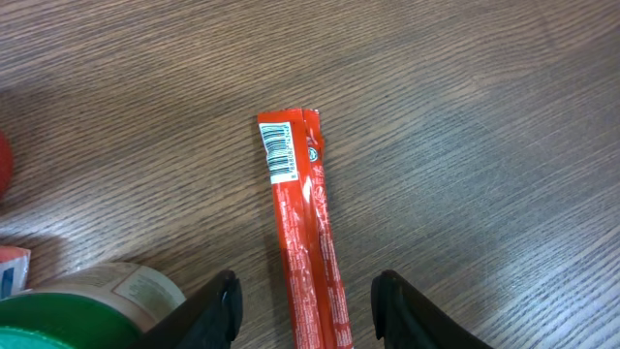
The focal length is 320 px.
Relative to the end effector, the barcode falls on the left.
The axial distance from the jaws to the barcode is eight centimetres.
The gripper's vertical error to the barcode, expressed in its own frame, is two centimetres up.
